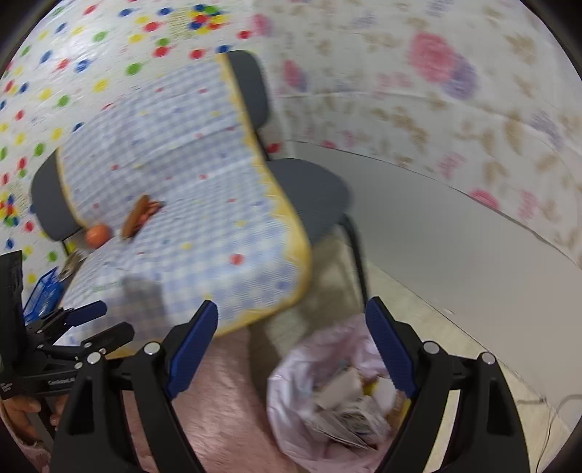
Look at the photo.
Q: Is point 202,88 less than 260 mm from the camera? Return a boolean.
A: false
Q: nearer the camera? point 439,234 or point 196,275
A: point 196,275
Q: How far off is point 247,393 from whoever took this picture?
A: about 302 mm
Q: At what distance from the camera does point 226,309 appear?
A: about 278 mm
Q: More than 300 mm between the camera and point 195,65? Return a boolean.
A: true
